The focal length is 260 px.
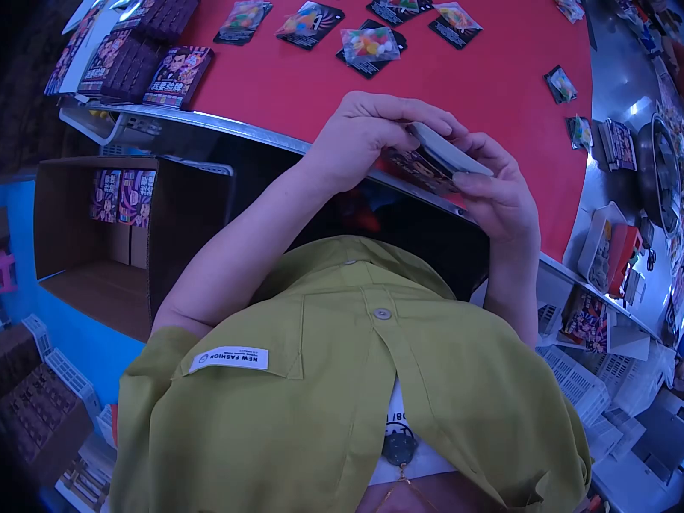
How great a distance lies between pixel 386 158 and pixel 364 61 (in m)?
0.136

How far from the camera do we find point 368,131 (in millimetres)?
175

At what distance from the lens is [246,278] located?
23.1 centimetres

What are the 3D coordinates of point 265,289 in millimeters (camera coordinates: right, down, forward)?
(-87, 37, 288)

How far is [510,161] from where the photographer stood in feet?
0.663

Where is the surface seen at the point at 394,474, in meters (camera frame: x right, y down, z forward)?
(0.028, 0.129, 0.113)

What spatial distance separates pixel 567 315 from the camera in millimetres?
740

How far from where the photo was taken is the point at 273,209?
0.710 feet

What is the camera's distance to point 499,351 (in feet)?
0.567

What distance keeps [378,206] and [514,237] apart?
25.61 inches

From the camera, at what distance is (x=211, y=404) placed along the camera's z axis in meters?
0.125

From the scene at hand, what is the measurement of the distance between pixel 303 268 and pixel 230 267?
9.4cm

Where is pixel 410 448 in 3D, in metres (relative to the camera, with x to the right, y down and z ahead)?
(0.040, 0.119, 0.126)

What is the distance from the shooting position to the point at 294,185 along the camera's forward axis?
0.688ft

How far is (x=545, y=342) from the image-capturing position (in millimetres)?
675
